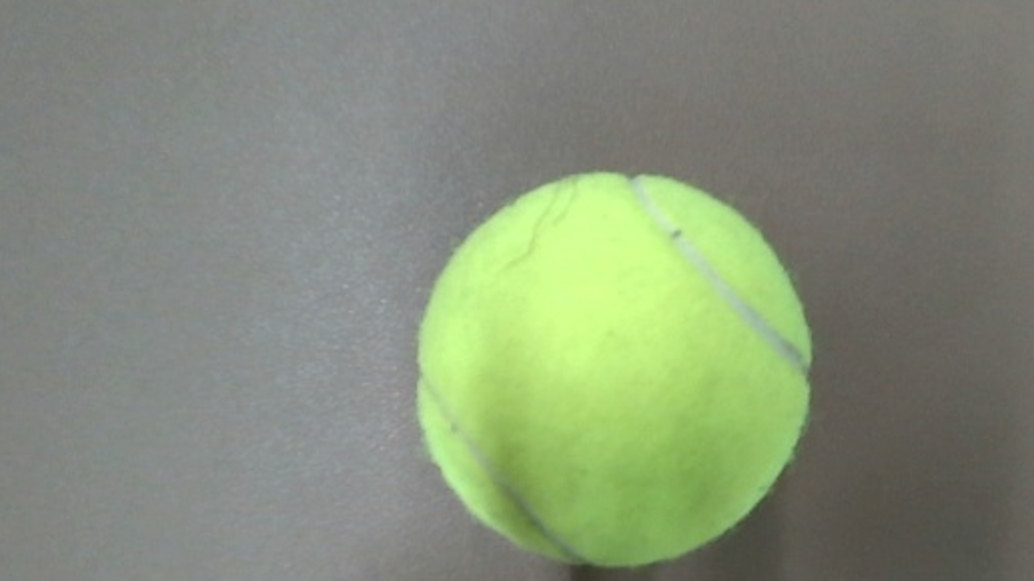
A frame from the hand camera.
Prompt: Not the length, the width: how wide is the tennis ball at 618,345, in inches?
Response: 2.4 inches

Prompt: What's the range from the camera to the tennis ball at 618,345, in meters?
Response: 0.110 meters

